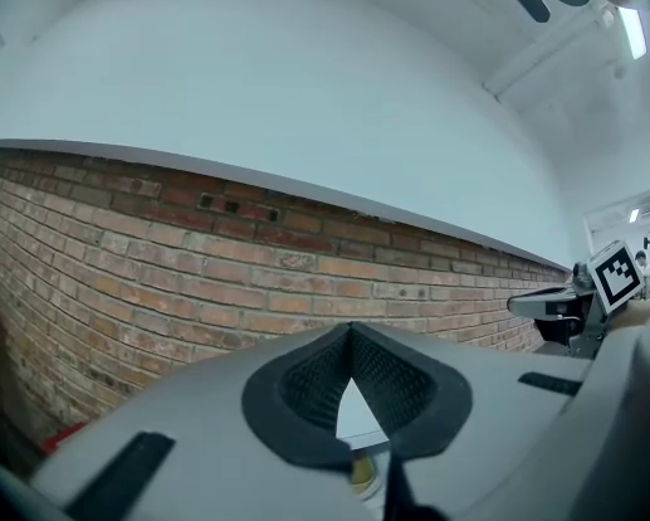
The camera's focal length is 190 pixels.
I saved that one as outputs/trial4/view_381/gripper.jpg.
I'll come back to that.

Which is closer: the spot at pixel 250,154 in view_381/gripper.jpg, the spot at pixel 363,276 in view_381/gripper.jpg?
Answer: The spot at pixel 250,154 in view_381/gripper.jpg
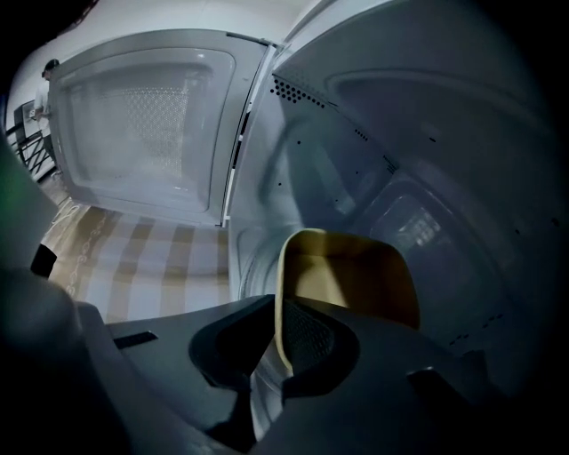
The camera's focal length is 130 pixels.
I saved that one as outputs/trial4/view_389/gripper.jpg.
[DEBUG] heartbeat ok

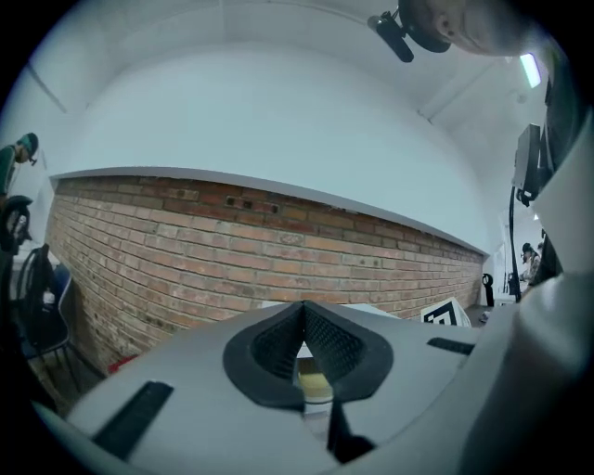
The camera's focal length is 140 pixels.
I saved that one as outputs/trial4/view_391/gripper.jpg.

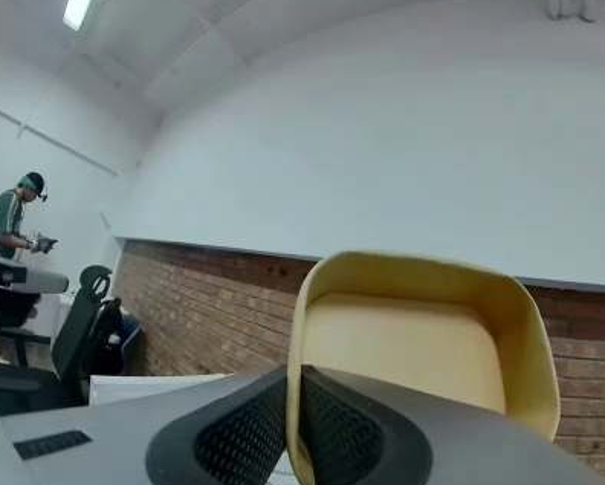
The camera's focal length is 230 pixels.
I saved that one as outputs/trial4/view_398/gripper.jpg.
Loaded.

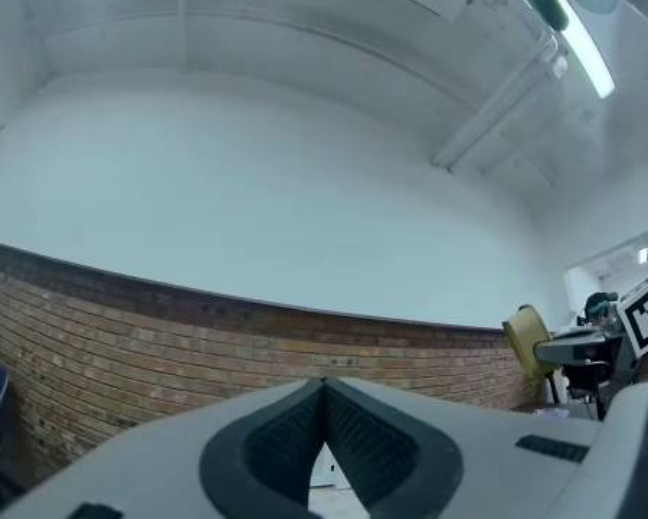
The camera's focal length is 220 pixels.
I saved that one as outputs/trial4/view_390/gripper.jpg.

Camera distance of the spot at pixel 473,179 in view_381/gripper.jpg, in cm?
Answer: 59.4 centimeters
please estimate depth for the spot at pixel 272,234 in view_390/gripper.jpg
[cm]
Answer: 100.6 centimeters
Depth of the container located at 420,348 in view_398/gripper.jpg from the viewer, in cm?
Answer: 13.7 centimeters
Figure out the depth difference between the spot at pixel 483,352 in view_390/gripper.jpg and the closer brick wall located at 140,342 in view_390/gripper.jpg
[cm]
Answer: 60.0 centimeters
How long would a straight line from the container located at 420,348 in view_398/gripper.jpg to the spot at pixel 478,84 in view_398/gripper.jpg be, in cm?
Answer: 105.7 centimeters
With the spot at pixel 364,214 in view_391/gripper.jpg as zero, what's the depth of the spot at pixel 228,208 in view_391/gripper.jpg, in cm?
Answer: -13.8 centimeters
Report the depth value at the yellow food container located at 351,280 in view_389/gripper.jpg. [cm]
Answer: 14.1 centimeters
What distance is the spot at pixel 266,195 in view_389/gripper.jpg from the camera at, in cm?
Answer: 18.3 centimeters
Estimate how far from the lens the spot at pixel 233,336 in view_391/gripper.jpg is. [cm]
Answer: 5.9 centimeters
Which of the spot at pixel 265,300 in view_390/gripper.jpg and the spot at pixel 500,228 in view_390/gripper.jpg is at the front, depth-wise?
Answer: The spot at pixel 265,300 in view_390/gripper.jpg
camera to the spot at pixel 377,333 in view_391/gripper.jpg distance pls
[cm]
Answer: 5.8 centimeters
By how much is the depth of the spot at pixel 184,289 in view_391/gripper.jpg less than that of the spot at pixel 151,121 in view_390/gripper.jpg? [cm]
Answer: 56.1 centimeters
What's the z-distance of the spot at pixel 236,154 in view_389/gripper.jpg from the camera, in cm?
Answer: 13.2 centimeters
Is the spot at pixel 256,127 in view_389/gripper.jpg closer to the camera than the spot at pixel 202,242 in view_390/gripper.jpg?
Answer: Yep
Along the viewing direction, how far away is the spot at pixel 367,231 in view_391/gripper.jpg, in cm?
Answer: 68.7 centimeters
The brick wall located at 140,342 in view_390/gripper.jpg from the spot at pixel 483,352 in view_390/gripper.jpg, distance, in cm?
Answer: 215.7 centimeters
